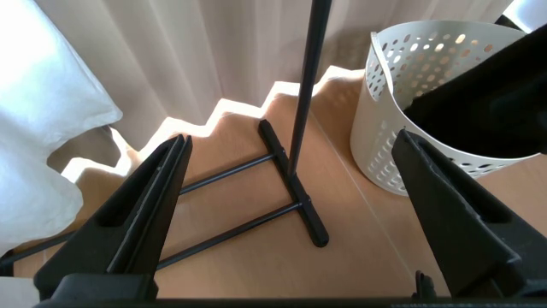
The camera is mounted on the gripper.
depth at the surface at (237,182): 811 millimetres
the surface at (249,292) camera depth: 674 millimetres
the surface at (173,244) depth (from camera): 723 millimetres
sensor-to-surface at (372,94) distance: 624 millimetres
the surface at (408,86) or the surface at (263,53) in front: the surface at (263,53)
